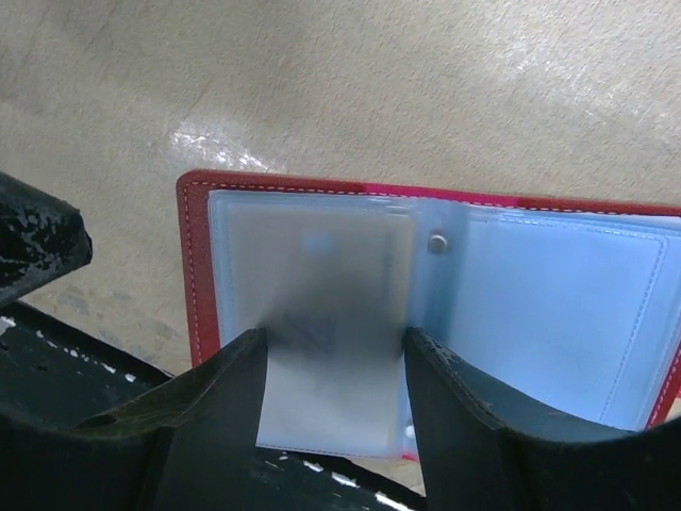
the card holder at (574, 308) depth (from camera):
13.7 cm
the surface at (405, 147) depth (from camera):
13.1 cm
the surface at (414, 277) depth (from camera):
14.0 cm
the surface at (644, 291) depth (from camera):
13.2 cm
